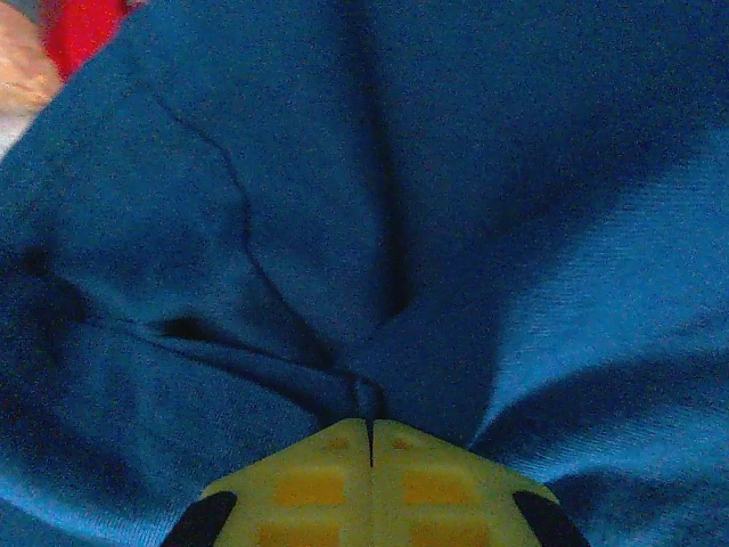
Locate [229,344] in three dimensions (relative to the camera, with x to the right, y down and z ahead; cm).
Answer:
(-3.5, 1.7, 11.6)

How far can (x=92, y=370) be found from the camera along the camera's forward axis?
12.7 cm

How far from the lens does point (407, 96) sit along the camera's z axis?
100mm

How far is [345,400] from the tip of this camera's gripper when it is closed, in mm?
12

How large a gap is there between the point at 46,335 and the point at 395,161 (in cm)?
11.5

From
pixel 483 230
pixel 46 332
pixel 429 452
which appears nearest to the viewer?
pixel 429 452

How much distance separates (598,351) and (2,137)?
19.6 centimetres

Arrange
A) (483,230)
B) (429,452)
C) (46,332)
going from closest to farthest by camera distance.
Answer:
(429,452), (483,230), (46,332)

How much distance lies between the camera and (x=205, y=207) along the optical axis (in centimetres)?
11.5

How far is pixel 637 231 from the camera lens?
78 millimetres

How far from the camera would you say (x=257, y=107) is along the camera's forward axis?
107 millimetres

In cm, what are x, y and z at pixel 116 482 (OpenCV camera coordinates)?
(-6.4, 5.2, 11.3)

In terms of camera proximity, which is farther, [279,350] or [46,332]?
[46,332]

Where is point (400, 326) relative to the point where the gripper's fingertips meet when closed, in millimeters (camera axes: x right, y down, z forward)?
(6, -24, 3)

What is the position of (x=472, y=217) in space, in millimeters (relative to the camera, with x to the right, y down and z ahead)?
(23, -13, 97)

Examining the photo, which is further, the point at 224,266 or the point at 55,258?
the point at 55,258

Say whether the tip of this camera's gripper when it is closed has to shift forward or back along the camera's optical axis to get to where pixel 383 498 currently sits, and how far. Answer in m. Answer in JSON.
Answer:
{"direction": "back", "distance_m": 0.032}

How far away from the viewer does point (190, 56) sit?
0.110 metres

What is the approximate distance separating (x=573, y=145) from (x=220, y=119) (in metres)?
0.082

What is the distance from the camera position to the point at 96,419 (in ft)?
0.400

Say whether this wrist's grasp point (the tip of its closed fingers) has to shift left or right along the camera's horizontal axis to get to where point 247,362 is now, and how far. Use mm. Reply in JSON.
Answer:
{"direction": "left", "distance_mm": 31}

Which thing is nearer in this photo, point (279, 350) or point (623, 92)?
point (623, 92)

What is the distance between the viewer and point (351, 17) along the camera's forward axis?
0.328 feet

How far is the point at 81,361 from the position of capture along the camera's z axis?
12.9 centimetres

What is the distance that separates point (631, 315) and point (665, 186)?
0.079 feet
